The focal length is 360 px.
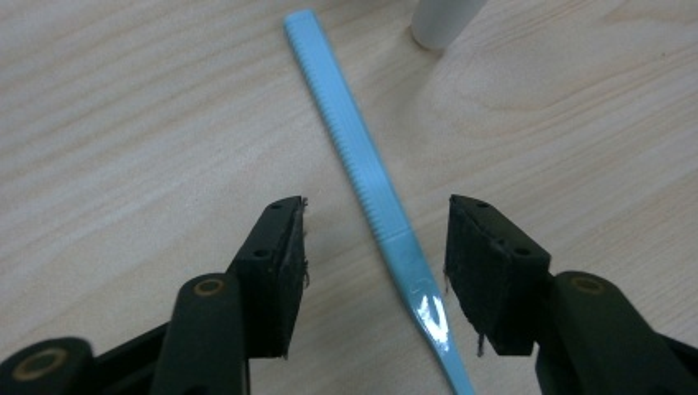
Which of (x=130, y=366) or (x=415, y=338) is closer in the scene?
(x=130, y=366)

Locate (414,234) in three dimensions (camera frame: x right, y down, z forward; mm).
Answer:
(22, 13, 124)

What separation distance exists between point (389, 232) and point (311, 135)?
0.044 meters

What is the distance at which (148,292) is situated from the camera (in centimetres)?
11.6

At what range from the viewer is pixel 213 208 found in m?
0.121

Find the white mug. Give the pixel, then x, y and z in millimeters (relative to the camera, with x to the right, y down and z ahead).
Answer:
[445,20], at (31, -56, 113)

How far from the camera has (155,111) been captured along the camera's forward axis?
0.401 feet

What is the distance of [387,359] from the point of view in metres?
0.121

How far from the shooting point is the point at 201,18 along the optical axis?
5.01 inches

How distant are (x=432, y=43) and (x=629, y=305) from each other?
10.1 cm

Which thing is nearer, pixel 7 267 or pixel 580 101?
pixel 7 267

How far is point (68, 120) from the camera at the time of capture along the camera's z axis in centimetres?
11.9

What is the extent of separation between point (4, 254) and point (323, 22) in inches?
5.17

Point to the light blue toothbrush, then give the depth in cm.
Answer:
(354, 155), 12.5 cm

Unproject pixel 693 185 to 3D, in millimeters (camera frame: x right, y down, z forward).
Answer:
(136, -5, 140)

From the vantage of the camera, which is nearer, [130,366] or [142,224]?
[130,366]

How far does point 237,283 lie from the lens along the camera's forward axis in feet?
0.226

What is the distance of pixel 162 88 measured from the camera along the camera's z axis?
123 mm

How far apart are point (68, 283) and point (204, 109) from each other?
0.235 ft
